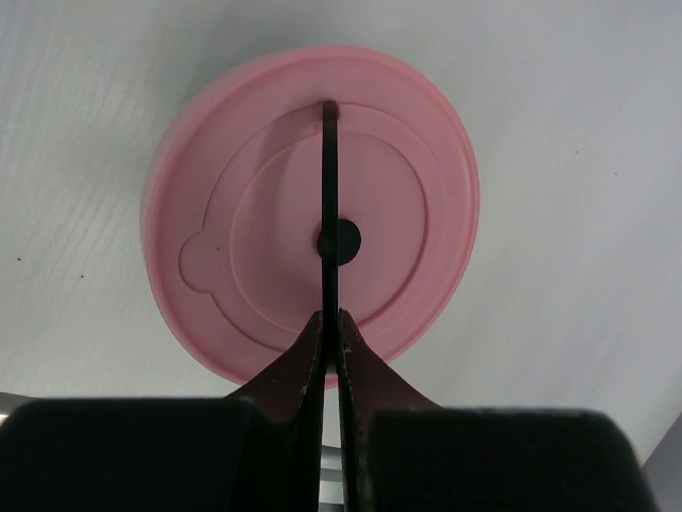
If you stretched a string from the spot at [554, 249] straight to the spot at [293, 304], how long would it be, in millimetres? 216 millimetres
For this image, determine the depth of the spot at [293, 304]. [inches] 6 inches
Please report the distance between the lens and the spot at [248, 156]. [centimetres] 13 centimetres
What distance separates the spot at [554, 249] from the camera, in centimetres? 29 centimetres
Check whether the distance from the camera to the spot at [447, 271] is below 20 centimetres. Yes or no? yes
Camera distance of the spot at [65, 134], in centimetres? 17 centimetres
